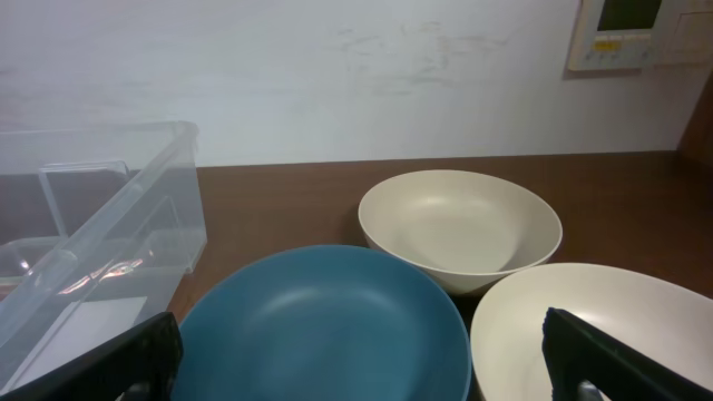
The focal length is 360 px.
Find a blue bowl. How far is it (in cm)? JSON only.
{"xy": [328, 324], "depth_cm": 31.1}
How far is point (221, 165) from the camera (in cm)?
62.7
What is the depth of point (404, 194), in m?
0.454
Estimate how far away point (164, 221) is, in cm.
33.0
